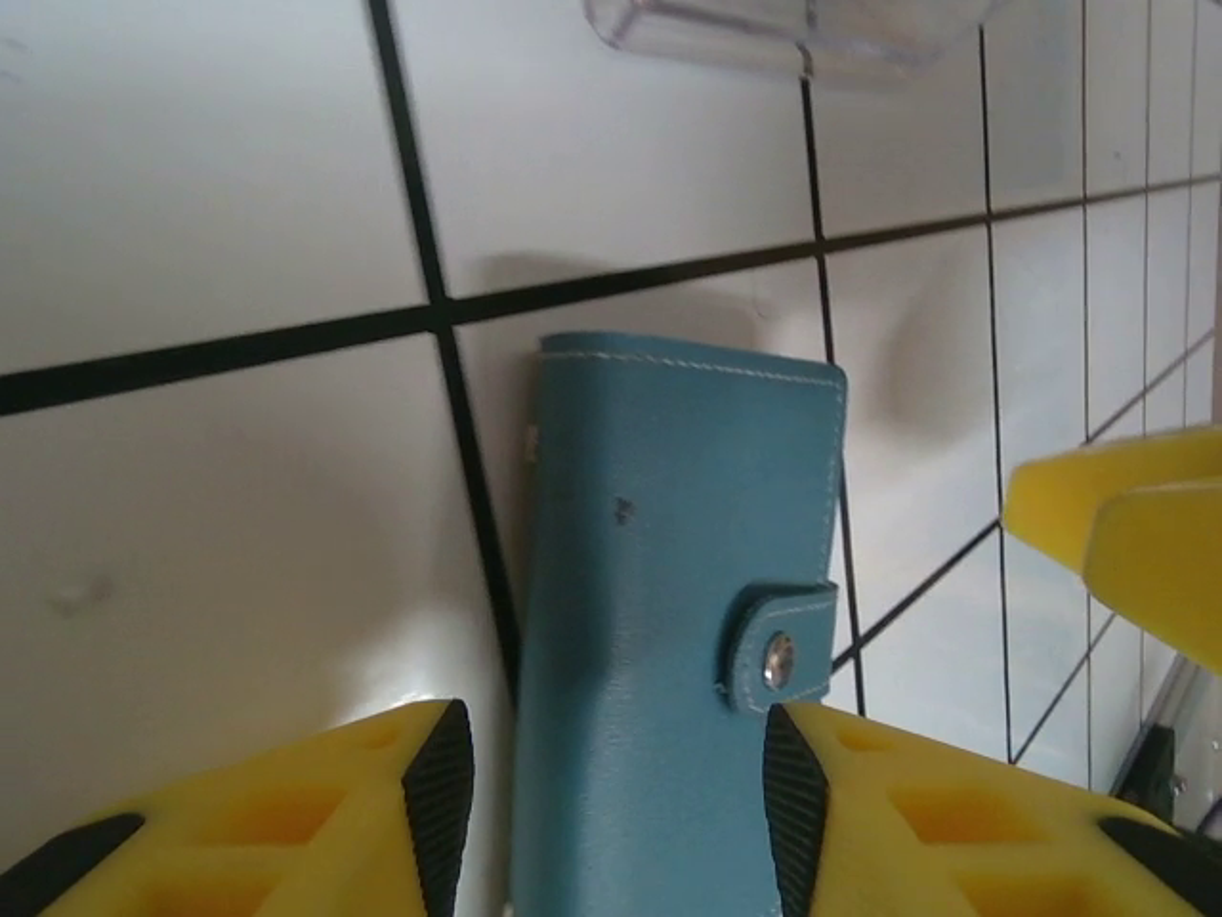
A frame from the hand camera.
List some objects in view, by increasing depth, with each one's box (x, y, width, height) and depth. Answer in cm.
- yellow plastic object: [1002, 428, 220, 244]; 10.0 cm
- blue leather wallet: [512, 332, 334, 585]; 11.4 cm

